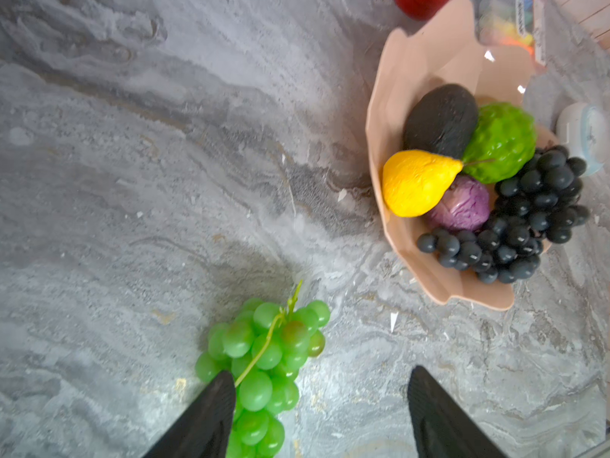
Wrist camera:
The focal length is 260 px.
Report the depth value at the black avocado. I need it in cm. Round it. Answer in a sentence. The distance between the lens and the black avocado is 22 cm.
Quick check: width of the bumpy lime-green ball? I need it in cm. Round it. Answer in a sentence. A grasp on the bumpy lime-green ball requires a jaw opening of about 6 cm.
